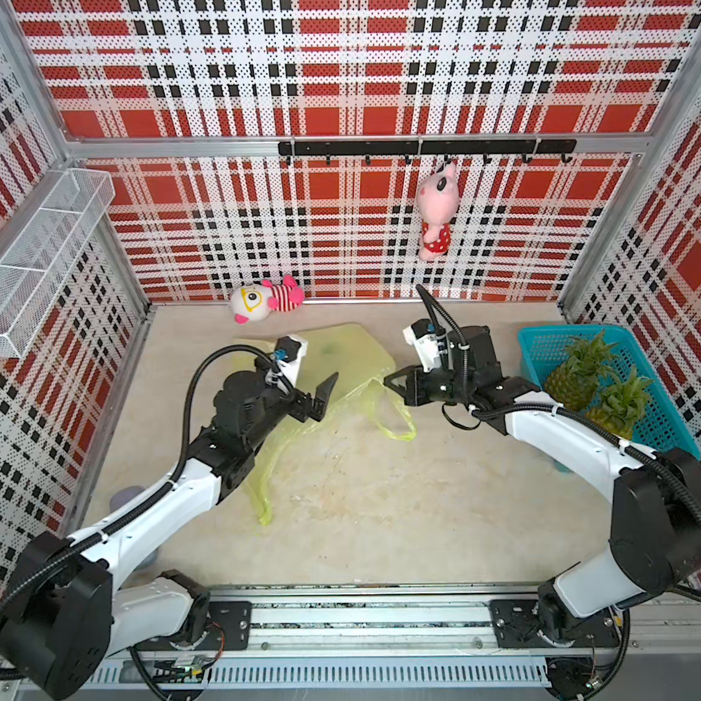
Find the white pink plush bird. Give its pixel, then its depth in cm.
(249, 303), 114.1 cm
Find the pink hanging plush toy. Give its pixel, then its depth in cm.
(436, 196), 91.8 cm
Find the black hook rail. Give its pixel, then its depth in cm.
(366, 149), 90.1 cm
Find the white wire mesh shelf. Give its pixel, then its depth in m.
(2, 315), 0.702 m
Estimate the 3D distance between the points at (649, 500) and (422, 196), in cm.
69.6
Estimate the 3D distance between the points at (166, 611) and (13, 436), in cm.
43.4
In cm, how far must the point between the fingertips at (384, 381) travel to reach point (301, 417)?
20.0
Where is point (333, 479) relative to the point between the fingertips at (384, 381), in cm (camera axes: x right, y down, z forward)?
-9.9, 20.6, 5.8
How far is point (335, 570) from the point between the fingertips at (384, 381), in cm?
35.6
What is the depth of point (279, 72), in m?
0.823
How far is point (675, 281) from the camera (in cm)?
89.0
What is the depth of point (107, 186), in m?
0.910
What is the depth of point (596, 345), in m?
0.871
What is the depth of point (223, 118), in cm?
88.8
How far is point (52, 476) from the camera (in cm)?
88.7
